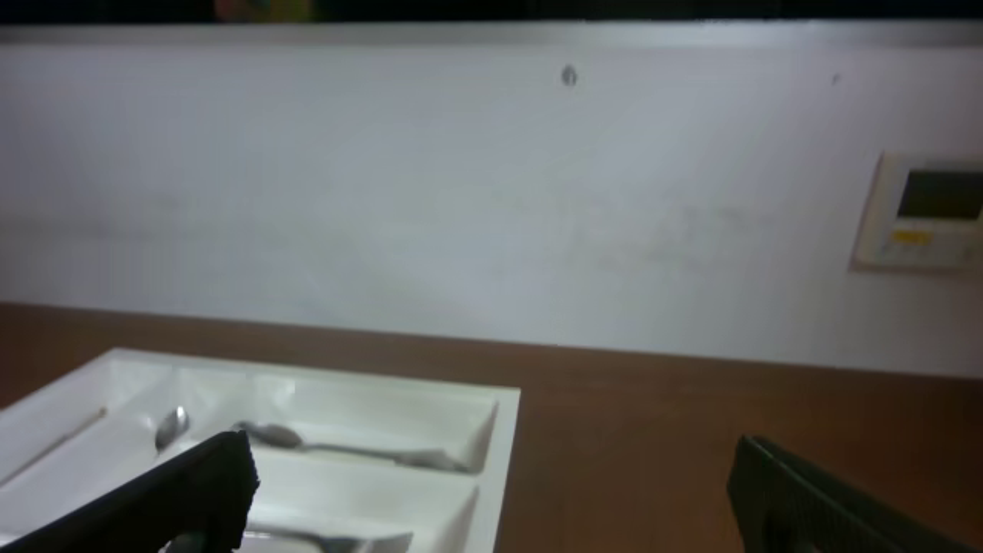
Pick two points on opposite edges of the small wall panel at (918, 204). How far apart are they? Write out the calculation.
Actual size ≈ 13.1 cm
Edges: (918, 154), (918, 269)
Size in the image = 269 - 154 = 115 px
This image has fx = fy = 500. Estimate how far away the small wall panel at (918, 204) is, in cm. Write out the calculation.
Depth = focal length * actual size / size in the image = 500 * 13.1 / 115 = 57.0 cm
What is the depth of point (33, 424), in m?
0.436
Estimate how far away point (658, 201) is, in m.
0.589
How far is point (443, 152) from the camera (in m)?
0.604
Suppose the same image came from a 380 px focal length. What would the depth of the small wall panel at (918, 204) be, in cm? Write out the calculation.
Depth = focal length * actual size / size in the image = 380 * 13.1 / 115 = 43.3 cm
